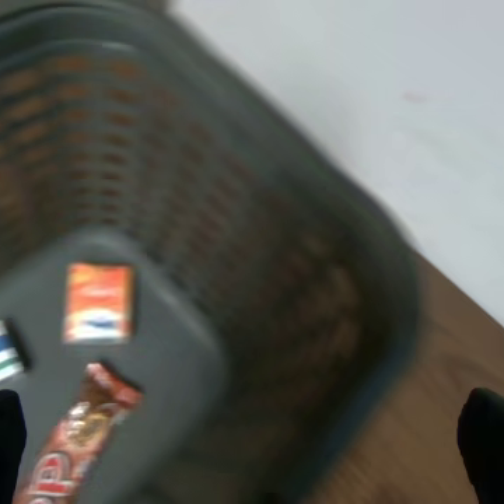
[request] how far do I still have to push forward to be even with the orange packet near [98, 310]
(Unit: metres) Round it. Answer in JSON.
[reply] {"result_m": 0.29}
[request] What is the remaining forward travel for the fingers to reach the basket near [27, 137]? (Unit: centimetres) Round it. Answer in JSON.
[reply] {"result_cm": 26}
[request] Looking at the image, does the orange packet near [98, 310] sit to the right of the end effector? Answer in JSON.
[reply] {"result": false}
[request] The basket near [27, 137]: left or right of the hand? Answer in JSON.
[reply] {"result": "left"}
